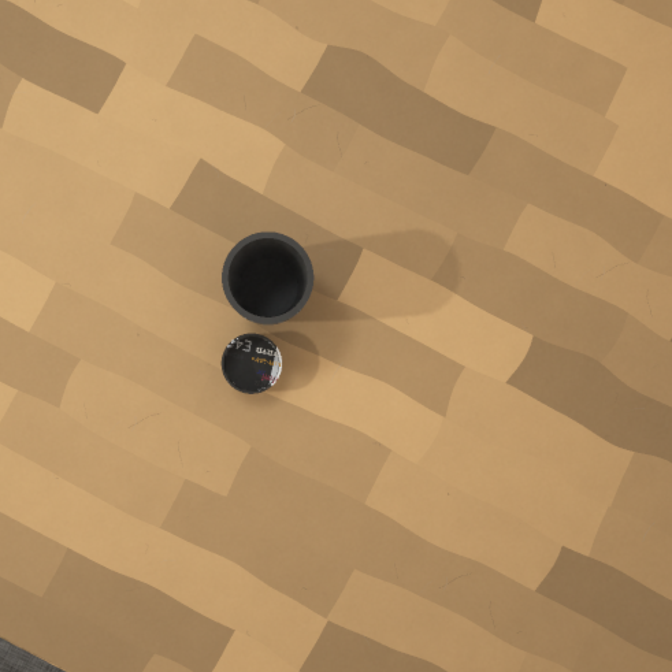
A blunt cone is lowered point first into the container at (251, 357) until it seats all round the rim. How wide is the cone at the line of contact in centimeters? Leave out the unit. 4
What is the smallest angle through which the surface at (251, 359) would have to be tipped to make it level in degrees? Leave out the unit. 0
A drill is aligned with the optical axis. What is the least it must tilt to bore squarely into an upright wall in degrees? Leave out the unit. 85
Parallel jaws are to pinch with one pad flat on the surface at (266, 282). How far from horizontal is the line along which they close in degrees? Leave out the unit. 90
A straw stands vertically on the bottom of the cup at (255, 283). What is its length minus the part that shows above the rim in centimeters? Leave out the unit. 6
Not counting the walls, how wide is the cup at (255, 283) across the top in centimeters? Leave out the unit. 5
